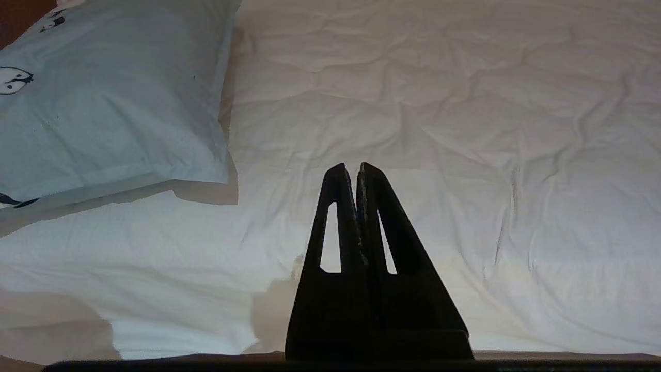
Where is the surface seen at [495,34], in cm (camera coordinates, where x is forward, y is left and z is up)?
(79.2, -39.8, 36.9)

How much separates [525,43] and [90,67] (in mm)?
840

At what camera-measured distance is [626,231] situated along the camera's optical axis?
0.418 meters

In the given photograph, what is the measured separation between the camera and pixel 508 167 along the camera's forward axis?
47.7 centimetres

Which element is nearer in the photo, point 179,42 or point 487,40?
point 179,42

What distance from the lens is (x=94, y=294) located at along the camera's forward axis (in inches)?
16.03

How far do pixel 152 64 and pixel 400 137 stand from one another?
13.64 inches

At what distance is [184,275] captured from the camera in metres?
0.403

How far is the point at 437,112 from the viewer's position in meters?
0.563

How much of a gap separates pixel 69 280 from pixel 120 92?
238mm

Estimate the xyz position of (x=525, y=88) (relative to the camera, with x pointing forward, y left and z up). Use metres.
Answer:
(0.625, -0.371, 0.189)

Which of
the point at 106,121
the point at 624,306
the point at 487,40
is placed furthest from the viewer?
the point at 487,40

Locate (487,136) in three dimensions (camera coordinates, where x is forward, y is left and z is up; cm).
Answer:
(52.4, -24.9, 8.1)

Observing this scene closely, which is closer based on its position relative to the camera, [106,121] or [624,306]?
[106,121]

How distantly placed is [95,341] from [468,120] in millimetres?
628

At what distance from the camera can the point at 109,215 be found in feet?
1.373

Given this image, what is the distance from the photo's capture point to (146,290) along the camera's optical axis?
16.05 inches

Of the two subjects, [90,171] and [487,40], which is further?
[487,40]

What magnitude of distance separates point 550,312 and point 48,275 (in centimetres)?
61.3

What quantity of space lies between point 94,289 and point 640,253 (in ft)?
2.237

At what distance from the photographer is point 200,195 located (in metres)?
0.435

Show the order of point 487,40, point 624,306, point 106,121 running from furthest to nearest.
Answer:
point 487,40, point 624,306, point 106,121

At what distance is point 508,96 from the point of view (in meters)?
0.604
